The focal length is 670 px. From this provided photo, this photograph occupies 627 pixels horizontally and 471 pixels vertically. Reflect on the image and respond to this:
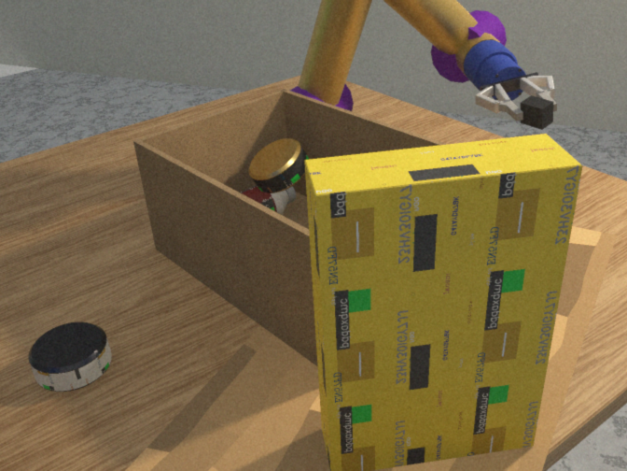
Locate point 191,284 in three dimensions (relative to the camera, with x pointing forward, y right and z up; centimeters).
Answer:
(88.8, -16.3, -6.5)

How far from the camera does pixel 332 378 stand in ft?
1.81

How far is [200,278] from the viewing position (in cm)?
88.8

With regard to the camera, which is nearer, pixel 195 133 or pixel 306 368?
pixel 306 368

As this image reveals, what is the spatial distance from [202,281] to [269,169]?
0.18 meters

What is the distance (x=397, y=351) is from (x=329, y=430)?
0.325 ft

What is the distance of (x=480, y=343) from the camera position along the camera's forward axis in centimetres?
55.4

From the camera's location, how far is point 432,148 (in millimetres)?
516

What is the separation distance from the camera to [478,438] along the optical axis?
2.018ft

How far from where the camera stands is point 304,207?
1.04 m

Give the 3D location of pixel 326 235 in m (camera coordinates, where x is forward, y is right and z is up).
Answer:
(0.478, 0.009, 0.000)

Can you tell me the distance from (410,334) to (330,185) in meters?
0.15

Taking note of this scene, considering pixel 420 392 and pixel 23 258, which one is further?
pixel 23 258

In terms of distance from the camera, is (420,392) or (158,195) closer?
(420,392)

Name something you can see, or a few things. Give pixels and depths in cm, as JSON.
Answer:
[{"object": "can", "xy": [70, 356], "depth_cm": 72.3}, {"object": "box", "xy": [437, 295], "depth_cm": 52.1}, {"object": "block", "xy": [536, 112], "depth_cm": 88.6}]

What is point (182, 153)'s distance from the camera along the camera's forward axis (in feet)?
3.04

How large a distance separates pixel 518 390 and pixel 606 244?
415mm

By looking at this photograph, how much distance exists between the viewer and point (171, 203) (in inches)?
34.01
